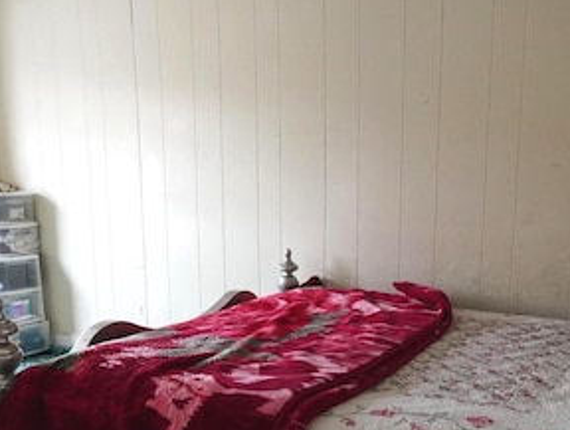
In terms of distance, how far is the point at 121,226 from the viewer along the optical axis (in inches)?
159

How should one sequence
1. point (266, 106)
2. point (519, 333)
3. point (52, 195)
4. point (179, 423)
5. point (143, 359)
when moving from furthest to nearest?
1. point (52, 195)
2. point (266, 106)
3. point (519, 333)
4. point (143, 359)
5. point (179, 423)

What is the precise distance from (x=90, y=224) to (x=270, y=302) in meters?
1.82

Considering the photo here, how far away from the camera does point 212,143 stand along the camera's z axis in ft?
11.9

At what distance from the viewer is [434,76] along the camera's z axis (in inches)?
116

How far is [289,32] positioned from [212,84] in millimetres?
527

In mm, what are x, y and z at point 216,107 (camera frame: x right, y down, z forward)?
(-340, -545, 3618)

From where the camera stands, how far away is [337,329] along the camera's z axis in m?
2.28

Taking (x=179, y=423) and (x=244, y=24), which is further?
(x=244, y=24)

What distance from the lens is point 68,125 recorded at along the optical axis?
166 inches

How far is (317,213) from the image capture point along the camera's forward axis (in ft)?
10.9

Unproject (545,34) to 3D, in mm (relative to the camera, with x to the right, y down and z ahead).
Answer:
(1092, -746, 2684)

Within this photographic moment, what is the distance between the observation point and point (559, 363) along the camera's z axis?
1889 millimetres

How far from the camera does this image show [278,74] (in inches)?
134

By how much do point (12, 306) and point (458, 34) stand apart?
3082 millimetres

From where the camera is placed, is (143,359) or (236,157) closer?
(143,359)

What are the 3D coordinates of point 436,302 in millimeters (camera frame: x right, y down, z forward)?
(632, 363, 2596)

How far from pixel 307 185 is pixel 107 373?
5.78ft

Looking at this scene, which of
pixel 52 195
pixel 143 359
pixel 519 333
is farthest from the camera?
pixel 52 195

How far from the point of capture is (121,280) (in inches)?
160

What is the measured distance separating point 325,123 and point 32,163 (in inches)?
82.9

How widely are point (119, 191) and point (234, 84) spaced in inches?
39.8

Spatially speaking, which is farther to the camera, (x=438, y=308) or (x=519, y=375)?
(x=438, y=308)
